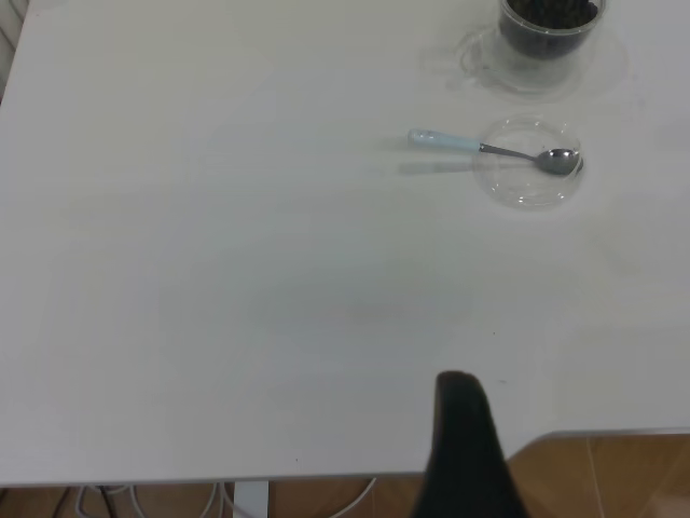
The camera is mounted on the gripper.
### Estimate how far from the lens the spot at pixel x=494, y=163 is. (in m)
Its depth is about 0.552 metres.

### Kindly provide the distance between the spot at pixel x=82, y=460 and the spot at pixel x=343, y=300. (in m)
I'd say 0.212 metres.

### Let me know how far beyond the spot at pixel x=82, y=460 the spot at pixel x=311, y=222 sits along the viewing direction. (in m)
The spot at pixel x=311, y=222 is farther by 0.076 metres.

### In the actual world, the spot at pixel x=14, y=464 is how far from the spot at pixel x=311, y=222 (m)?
The distance is about 0.271 metres.

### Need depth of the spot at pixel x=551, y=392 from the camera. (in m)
Maybe 0.469 metres.

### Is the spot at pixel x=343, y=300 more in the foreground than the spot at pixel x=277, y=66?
Yes.

